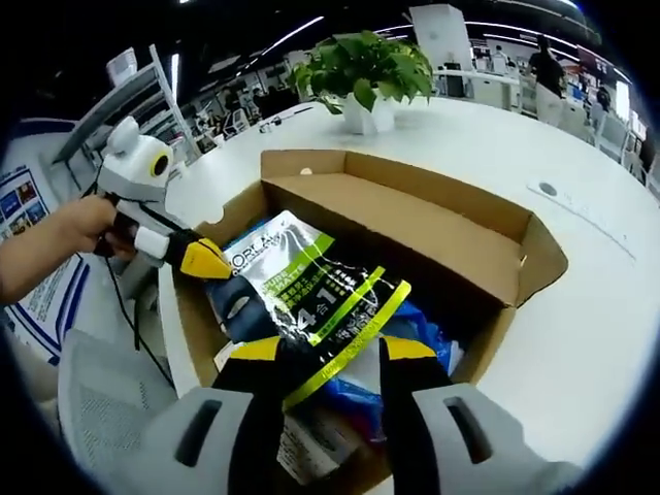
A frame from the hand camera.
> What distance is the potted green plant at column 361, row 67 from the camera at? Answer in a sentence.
The z-distance from the camera to the potted green plant at column 361, row 67 is 14.2 inches.
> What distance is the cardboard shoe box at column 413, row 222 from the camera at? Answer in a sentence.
The z-distance from the camera to the cardboard shoe box at column 413, row 222 is 6.8 inches.
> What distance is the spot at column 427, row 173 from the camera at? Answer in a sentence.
The z-distance from the camera to the spot at column 427, row 173 is 9.6 inches.
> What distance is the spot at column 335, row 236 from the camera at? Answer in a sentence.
The z-distance from the camera to the spot at column 335, row 236 is 7.5 inches.
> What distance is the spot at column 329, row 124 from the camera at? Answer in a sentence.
The z-distance from the camera to the spot at column 329, row 124 is 27.8 inches.
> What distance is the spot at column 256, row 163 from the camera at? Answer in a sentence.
The z-distance from the camera to the spot at column 256, row 163 is 24.4 inches.
